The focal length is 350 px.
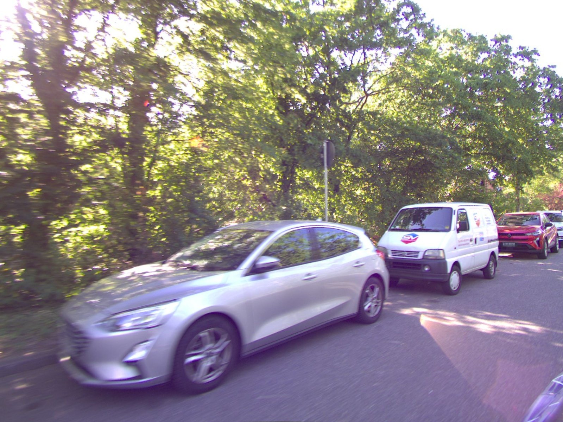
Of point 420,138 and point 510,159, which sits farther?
point 510,159

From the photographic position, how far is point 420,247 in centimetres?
661

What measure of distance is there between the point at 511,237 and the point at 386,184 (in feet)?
14.7

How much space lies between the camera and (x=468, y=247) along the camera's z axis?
7.01m

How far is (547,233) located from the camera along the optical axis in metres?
11.6

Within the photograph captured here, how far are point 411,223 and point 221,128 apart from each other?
4.89m

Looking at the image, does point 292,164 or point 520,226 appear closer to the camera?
point 292,164

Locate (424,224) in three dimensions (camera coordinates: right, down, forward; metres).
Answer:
(3.42, 0.31, 8.35)

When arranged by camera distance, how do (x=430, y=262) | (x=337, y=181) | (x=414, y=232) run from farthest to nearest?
(x=337, y=181)
(x=414, y=232)
(x=430, y=262)

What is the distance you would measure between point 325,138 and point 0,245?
23.5 ft

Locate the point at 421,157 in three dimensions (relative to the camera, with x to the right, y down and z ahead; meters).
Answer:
(4.67, -1.71, 11.60)

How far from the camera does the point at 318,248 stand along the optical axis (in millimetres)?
4486

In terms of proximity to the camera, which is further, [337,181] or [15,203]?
[337,181]

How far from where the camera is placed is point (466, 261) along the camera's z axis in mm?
6936

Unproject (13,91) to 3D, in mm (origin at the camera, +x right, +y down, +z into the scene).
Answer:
(-3448, -1479, 4502)

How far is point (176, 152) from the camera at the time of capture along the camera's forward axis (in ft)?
36.2

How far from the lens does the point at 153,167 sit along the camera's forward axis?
30.7 ft

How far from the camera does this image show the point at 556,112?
18.6 metres

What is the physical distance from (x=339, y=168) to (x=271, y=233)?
10882mm

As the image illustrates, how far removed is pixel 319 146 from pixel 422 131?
151 inches

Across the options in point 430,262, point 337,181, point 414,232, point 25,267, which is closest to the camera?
point 25,267

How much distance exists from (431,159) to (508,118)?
8138mm

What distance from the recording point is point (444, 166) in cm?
1171
